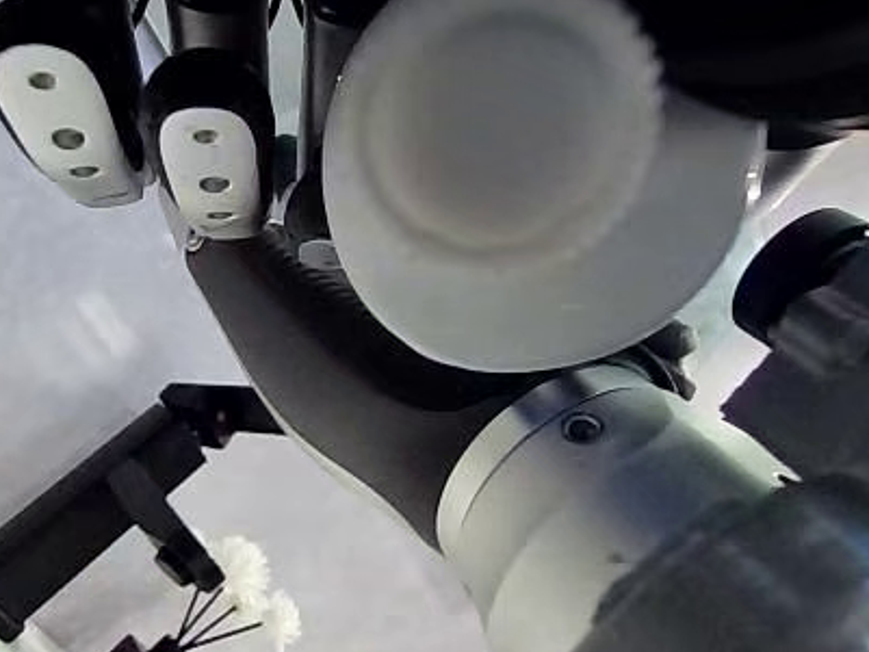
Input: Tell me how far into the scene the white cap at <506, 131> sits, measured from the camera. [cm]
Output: ~6.5 centimeters.
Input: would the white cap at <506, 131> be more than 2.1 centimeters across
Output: Yep.
